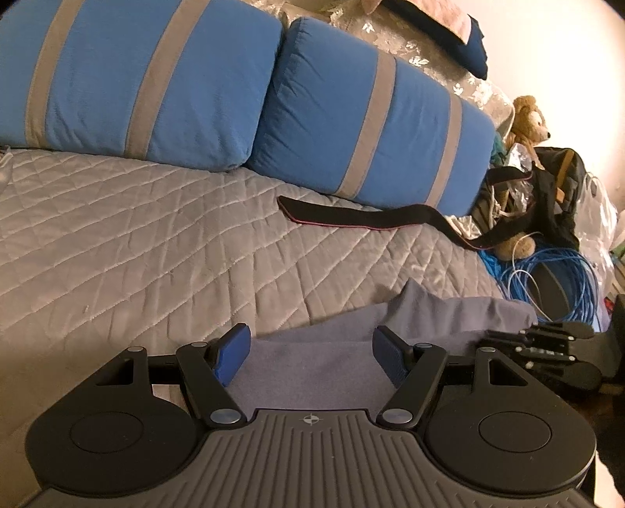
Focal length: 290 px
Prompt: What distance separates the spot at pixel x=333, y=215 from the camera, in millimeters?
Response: Looks like 508 millimeters.

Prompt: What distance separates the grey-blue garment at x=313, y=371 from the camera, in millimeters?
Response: Looks like 232 millimeters.

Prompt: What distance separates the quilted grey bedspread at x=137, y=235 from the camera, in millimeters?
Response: Looks like 306 millimeters.

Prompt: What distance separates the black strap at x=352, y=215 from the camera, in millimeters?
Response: Looks like 531 millimeters.

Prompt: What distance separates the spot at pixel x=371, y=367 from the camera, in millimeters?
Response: Looks like 254 millimeters.

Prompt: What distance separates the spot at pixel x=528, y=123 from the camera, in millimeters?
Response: Looks like 757 millimeters.

